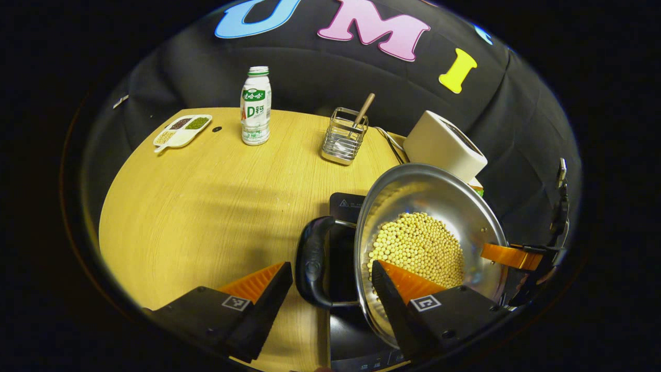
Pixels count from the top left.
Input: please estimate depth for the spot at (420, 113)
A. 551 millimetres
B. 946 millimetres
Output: A
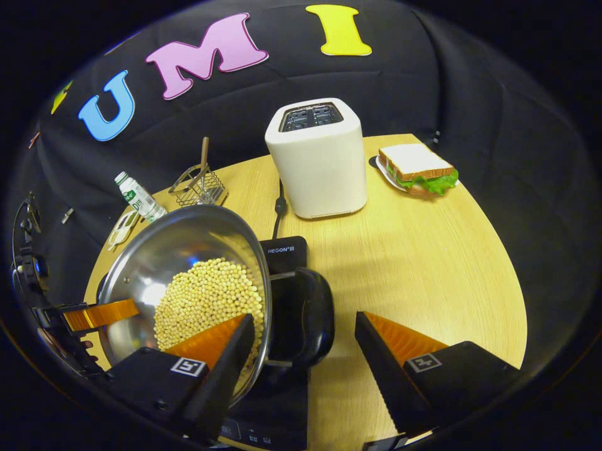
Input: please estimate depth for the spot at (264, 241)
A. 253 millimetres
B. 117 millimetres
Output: A
